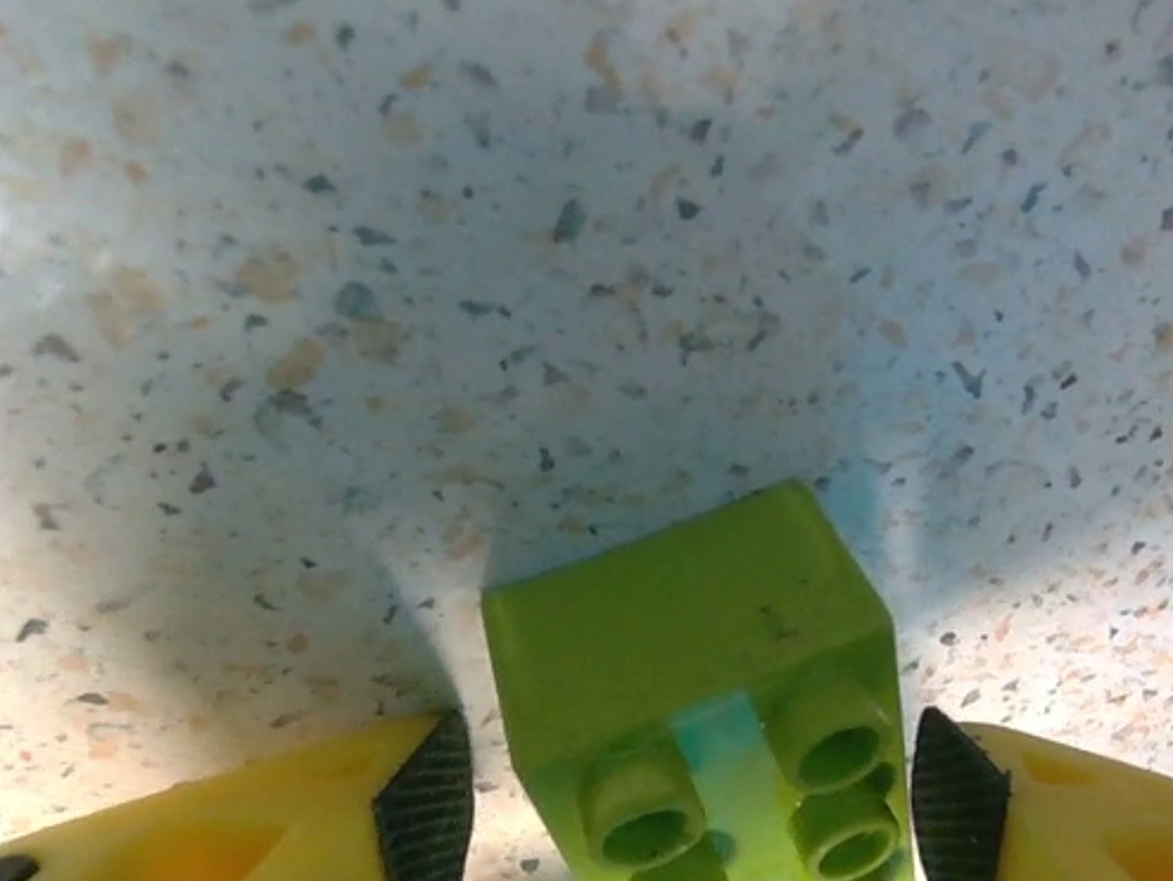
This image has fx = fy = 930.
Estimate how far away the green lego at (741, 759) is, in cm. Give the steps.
Real size ~ 2.9 cm
Edge pixels: (535, 802), (900, 727)
Size in pixels = sqrt((900 - 535)**2 + (802 - 727)**2) = 373 px
Depth = focal length * real size / size in pixels = 930 * 2.9 / 373 = 7.2 cm
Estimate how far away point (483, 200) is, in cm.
6.3
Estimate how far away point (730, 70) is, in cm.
6.3
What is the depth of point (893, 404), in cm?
8.6
